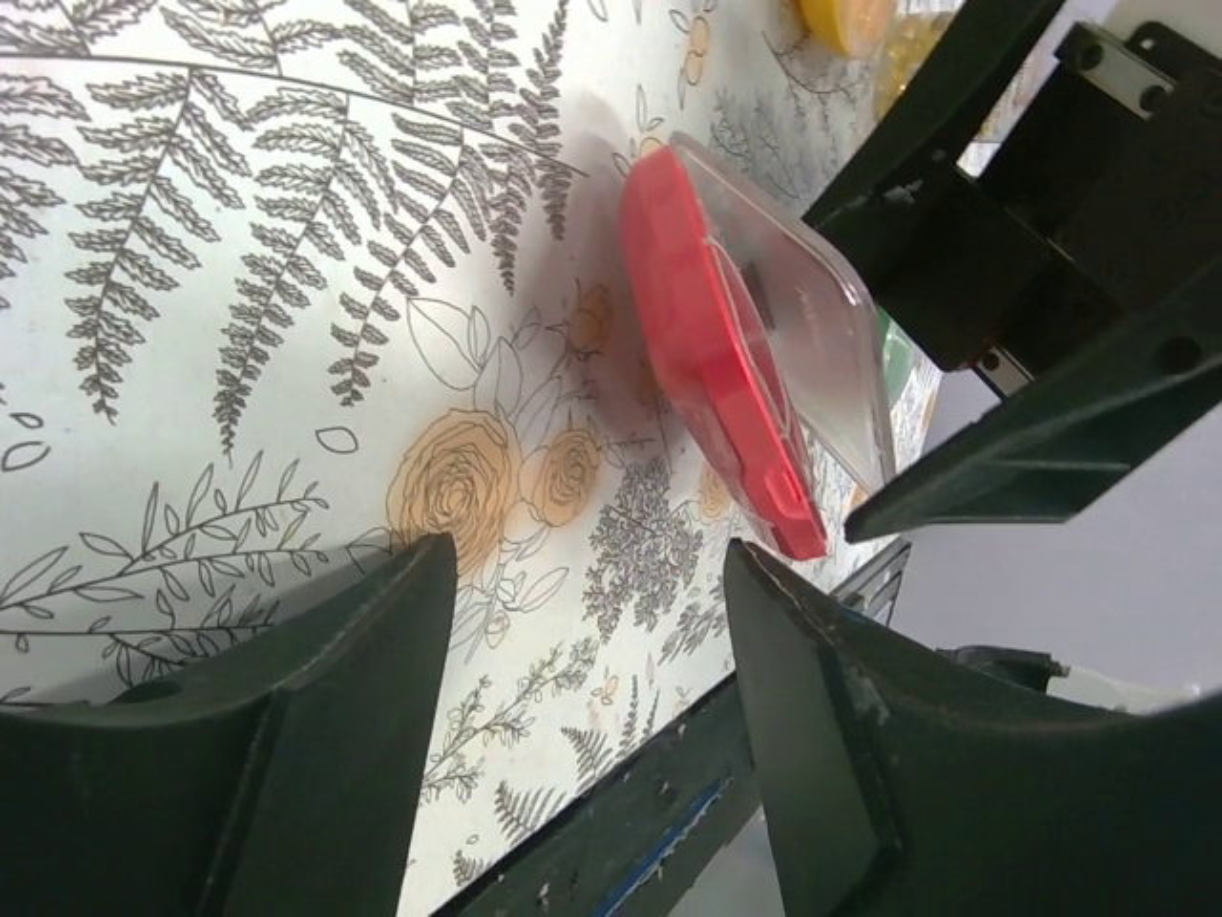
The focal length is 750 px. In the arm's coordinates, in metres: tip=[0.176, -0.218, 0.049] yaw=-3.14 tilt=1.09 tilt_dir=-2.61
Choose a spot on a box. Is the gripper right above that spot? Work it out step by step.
Box: pixel (736, 363)
Going straight down, the gripper lands at: (472, 519)
Offset right in the picture ≈ 0.013 m
Offset up in the picture ≈ 0.039 m
Picture right, in the arm's axes = (cos(yaw), sin(yaw)) = (cos(-3.14), sin(-3.14)) = (-1.000, -0.002)
Picture up, in the arm's axes = (-sin(yaw), cos(yaw)) = (0.002, -1.000)
Move = offset right × picture right + offset up × picture up = 0.013 × (-1.000, -0.002) + 0.039 × (0.002, -1.000) = (-0.013, -0.039) m
Target = tip + move = (0.176, -0.218) + (-0.013, -0.039) = (0.163, -0.257) m
Length of the move = √((-0.013)² + (-0.039)²) = 0.041 m
Lined up (within 0.02 m)? 0.041 ≥ 0.02, so no
